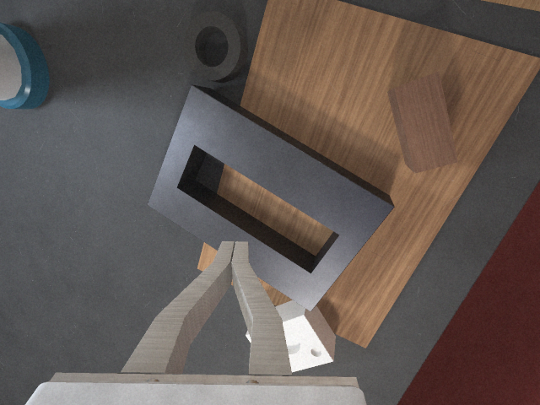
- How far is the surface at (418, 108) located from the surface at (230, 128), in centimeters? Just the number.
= 15
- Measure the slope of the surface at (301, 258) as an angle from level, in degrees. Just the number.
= 90
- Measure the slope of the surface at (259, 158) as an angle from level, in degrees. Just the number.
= 0
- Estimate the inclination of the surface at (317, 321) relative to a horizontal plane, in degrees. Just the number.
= 90
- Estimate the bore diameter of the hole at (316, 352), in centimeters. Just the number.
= 1
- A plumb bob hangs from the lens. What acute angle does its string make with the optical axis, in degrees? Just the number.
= 23
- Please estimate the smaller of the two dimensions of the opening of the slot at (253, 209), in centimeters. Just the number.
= 5
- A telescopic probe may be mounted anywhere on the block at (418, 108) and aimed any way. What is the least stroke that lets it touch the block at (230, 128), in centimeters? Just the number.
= 3
